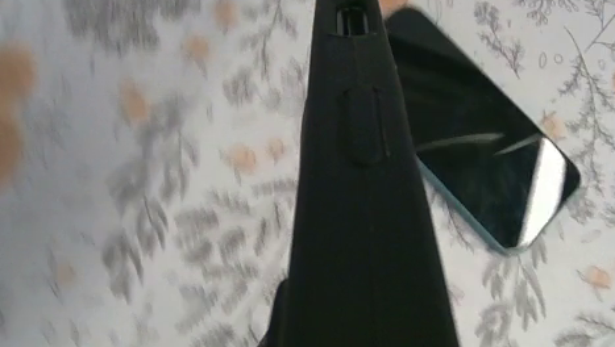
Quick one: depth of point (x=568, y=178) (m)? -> 0.320 m
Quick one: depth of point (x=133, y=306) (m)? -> 0.272 m
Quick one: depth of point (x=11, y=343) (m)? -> 0.261 m
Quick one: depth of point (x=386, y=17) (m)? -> 0.334 m
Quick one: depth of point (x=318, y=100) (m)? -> 0.078 m
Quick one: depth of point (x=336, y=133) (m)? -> 0.072 m
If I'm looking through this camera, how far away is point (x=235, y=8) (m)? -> 0.327 m
